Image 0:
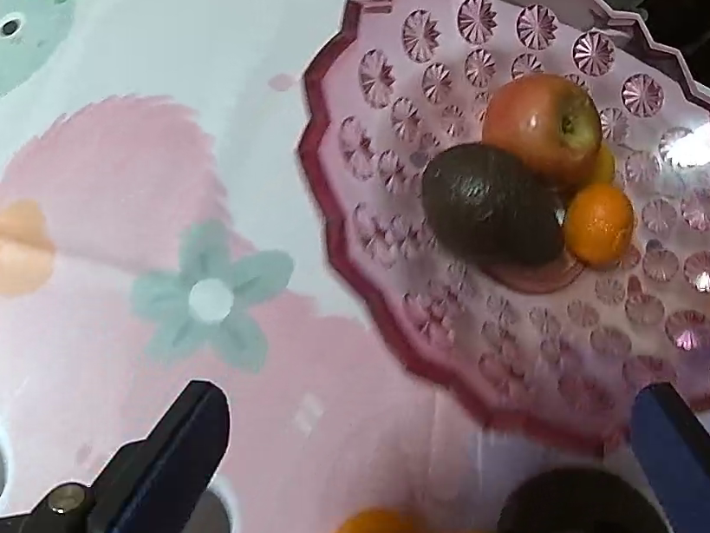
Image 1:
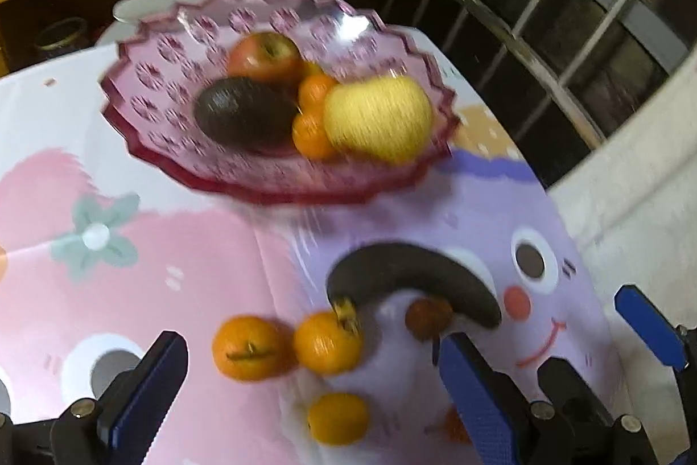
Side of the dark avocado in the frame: left.
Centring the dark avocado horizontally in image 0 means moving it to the left.
